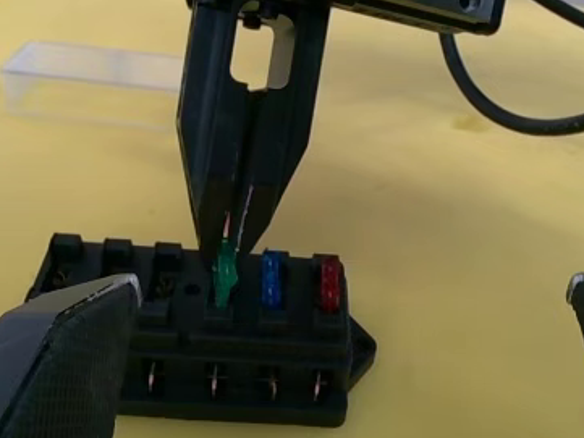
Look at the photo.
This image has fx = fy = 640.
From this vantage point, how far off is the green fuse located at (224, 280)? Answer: 17.9cm, roughly.
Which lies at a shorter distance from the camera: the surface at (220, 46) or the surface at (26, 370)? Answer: That's the surface at (26, 370).
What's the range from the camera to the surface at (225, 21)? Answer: Depth: 15.9cm.
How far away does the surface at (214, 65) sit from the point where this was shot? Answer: It's about 16.1cm away.
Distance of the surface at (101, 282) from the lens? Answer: The surface at (101, 282) sits about 9.3cm away.
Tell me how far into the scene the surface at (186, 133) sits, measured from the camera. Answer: 16.8cm.
